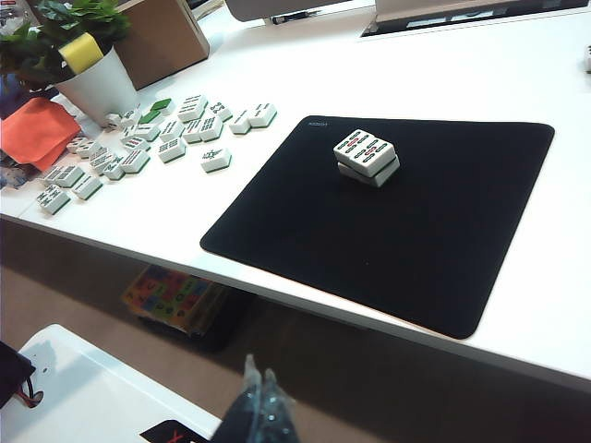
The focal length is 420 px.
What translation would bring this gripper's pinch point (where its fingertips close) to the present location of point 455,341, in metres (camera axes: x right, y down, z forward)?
(0.139, 0.064, 0.259)

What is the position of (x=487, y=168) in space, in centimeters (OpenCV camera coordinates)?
(20.8, -5.8, 47.0)

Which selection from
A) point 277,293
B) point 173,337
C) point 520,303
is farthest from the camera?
point 173,337

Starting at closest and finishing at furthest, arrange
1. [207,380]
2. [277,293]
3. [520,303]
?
[520,303]
[277,293]
[207,380]

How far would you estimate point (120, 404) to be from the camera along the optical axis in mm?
460

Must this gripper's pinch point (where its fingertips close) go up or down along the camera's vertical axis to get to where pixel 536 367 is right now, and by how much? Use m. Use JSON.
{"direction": "down", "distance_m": 0.076}

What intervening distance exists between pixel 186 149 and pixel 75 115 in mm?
569

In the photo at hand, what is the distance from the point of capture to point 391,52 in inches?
29.07

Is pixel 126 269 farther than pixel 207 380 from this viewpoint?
Yes

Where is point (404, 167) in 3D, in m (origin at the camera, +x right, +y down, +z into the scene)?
(0.129, -0.065, 0.521)

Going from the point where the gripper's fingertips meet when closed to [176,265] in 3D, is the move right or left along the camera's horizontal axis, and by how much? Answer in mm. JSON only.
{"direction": "left", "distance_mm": 159}

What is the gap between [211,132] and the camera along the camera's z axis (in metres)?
0.748

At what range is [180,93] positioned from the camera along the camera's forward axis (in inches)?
38.47

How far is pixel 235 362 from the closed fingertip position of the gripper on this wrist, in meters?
1.276

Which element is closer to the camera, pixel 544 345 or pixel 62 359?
pixel 544 345

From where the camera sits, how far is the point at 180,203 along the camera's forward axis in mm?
658

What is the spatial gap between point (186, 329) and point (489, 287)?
101.4 centimetres

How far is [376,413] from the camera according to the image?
3.423 ft

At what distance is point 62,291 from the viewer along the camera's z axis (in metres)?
1.872

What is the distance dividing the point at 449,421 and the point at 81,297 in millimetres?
1516

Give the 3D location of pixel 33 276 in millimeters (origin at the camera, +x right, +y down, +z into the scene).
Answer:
(-1296, 273, 2047)

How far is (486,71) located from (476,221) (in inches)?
11.24

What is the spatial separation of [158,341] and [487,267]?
51.91 inches

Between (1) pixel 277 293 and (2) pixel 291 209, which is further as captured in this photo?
(2) pixel 291 209

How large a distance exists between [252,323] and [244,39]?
85.2cm

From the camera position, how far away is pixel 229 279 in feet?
1.675

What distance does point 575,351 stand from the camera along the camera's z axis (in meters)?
0.317
